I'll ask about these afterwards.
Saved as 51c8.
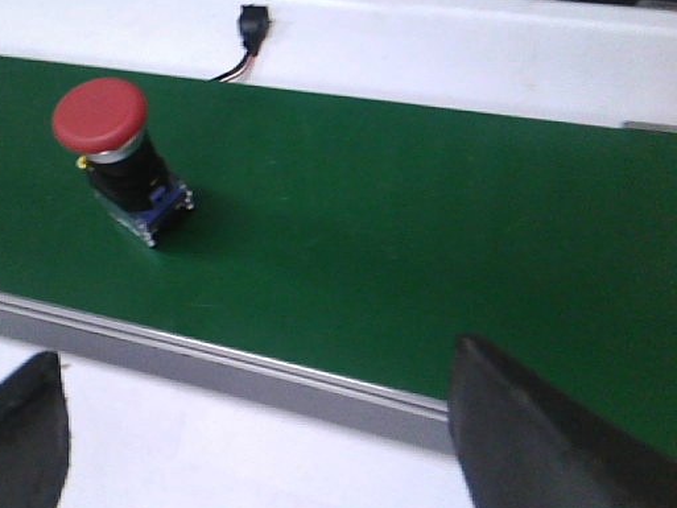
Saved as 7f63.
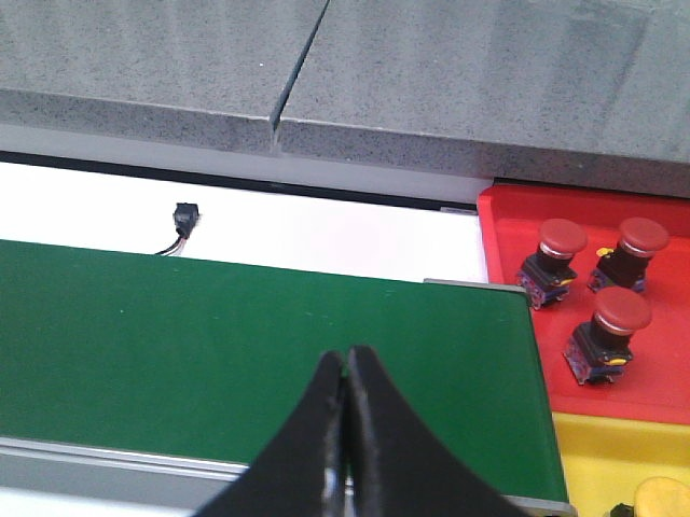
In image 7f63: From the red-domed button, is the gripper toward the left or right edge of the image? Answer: left
